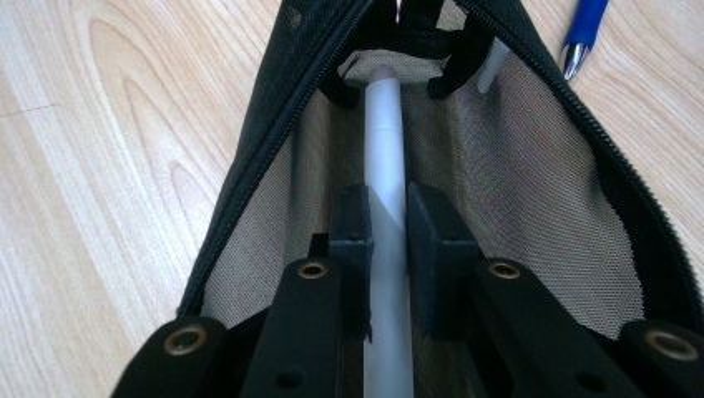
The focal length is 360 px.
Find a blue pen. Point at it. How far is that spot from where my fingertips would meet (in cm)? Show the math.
Where the fingertips would meet: pixel (380, 219), depth ≈ 11.2 cm
Blue pen: pixel (580, 38), depth ≈ 15.1 cm
Forward = object depth − fingertip depth = 15.1 − 11.2 = 3.9 cm
Right of the fingertips ≈ 8.8 cm
Down from the fingertips ≈ -7.4 cm
Distance = √(forward² + right² + down²) = √(3.9² + 8.8² + (-7.4)²) = 12.1 cm
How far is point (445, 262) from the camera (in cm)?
7.2
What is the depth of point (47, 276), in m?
0.144
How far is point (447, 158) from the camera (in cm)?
14.9
